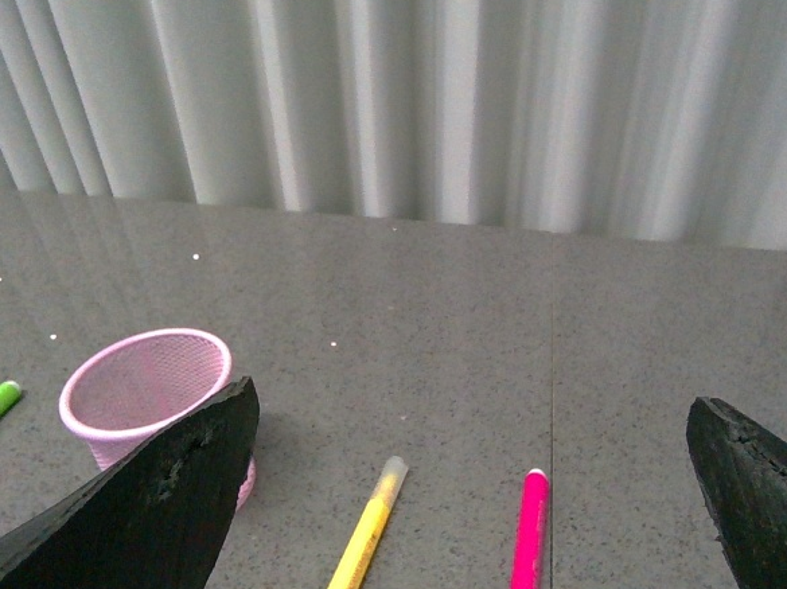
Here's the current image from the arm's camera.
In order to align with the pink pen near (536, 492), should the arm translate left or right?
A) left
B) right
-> B
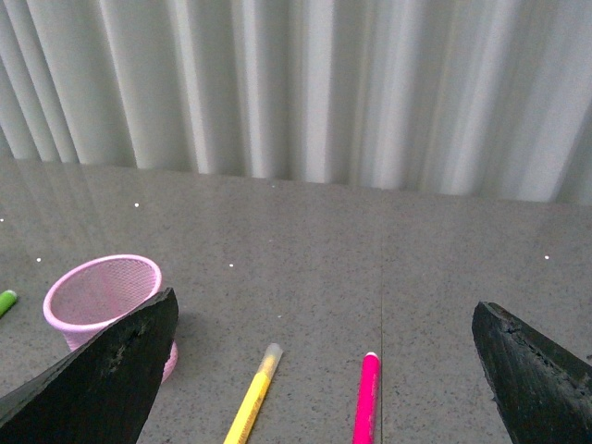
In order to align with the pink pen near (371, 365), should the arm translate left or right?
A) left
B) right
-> B
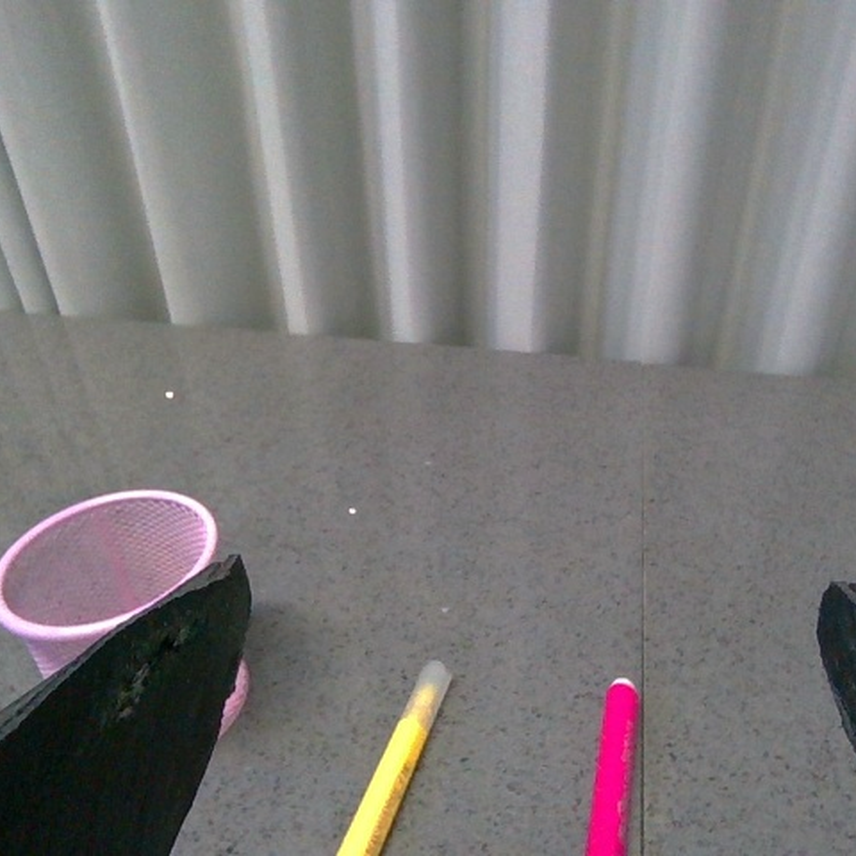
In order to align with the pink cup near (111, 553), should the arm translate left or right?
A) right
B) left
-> B
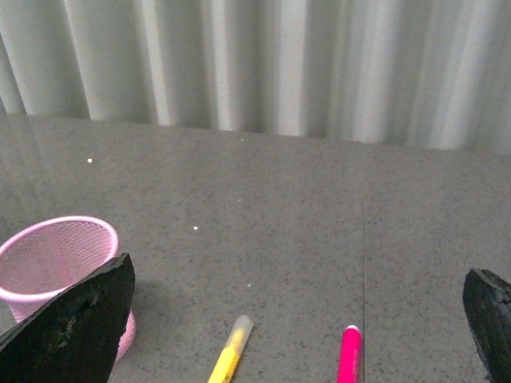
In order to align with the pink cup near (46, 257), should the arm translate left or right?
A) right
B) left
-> B
